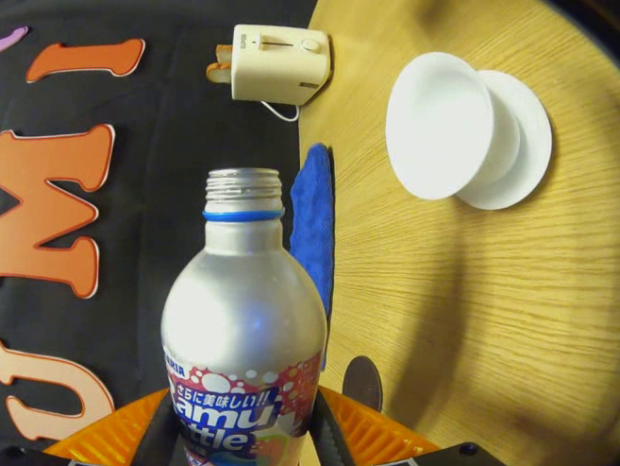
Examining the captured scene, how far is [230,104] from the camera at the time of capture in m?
0.560

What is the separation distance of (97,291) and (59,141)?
0.376m

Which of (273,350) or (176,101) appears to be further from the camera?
(176,101)

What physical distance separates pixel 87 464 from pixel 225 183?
10.8 cm

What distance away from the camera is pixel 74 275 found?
406mm

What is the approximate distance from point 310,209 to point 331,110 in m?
0.182

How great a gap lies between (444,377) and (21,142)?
820mm

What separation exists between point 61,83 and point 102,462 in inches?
31.01

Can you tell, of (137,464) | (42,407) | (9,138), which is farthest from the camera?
(9,138)

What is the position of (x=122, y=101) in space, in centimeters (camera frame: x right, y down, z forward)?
(-37.0, -33.8, 49.8)

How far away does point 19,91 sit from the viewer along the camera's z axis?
1.321ft

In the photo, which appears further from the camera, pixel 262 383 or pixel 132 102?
pixel 132 102

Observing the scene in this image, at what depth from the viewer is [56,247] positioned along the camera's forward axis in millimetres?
404

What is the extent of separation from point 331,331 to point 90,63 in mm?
763

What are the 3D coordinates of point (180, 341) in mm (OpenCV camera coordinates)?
(-40, 39, 83)

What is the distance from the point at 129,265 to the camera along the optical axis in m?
0.456

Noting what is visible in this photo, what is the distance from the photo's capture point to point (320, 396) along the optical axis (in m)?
0.120

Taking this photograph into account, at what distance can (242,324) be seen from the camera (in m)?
0.082

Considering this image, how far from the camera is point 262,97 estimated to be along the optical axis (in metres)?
0.503

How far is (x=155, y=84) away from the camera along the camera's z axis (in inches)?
19.83

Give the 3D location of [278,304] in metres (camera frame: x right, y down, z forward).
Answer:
(-0.009, 0.024, 0.088)

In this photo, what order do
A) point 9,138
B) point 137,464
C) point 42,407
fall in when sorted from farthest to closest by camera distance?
point 9,138, point 42,407, point 137,464

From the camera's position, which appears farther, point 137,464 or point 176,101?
point 176,101
